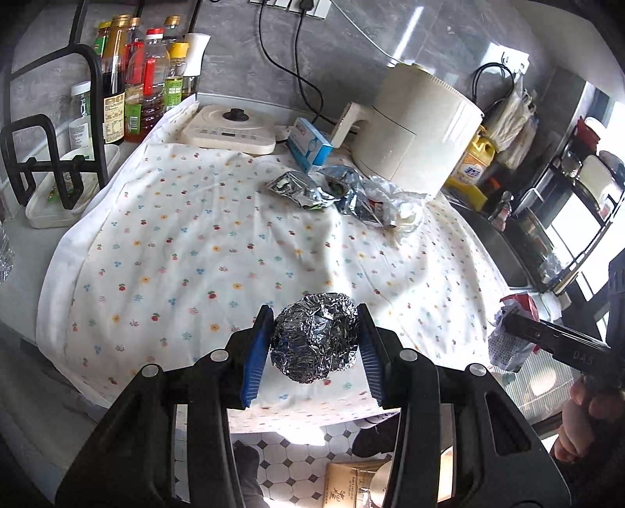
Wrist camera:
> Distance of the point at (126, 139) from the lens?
31.1 cm
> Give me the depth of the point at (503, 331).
16.2 cm
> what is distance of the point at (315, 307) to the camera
10.6 cm
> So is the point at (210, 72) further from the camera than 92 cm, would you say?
no
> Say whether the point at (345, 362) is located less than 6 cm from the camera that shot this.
no
